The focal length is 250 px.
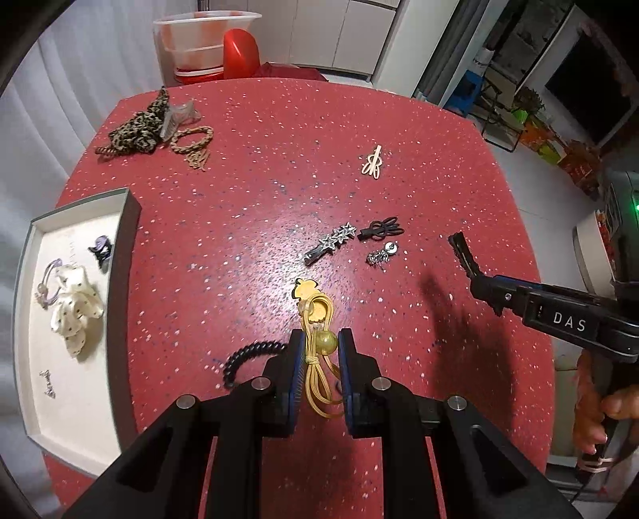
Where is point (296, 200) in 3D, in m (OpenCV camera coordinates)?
(-0.026, -0.072, 0.242)

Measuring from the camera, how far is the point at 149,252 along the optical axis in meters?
0.20

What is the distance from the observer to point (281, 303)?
20.5 cm

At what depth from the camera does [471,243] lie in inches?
10.48

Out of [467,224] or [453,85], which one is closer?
[467,224]

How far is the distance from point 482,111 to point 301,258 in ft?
7.96

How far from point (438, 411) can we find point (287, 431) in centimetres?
4.8

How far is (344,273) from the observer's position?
8.81 inches

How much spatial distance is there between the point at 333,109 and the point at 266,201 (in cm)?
20.2

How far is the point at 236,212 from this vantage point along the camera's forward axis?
0.23m

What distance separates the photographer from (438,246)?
0.25m

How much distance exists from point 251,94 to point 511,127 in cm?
194.7

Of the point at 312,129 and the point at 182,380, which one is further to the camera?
the point at 312,129

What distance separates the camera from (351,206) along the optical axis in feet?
0.82

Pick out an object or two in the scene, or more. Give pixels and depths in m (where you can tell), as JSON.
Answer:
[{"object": "clear comb", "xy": [171, 121]}, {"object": "white tray", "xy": [116, 247], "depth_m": 0.162}, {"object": "red stool", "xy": [239, 52]}, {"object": "cream scrunchie", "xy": [78, 315]}, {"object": "clear tub", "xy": [199, 44]}, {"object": "rhinestone clip", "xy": [331, 241], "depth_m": 0.222}]

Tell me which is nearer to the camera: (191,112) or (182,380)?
(182,380)

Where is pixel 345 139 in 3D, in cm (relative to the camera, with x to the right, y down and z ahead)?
(3.0, -17.1, 28.7)

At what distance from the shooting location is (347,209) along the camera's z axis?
9.78 inches
